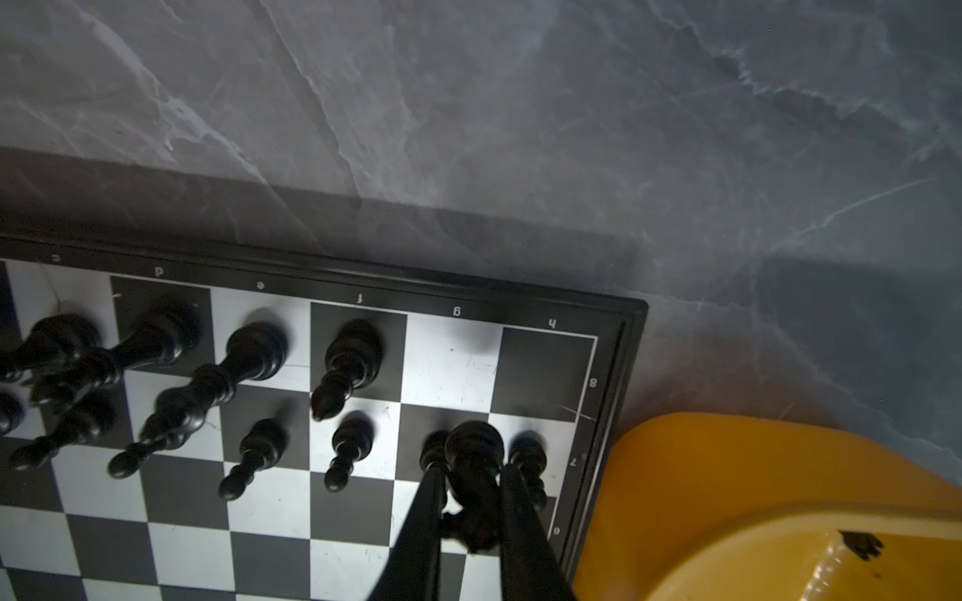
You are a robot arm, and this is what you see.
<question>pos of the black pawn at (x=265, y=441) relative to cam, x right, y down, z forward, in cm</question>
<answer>(-8.0, 5.5, 13.2)</answer>
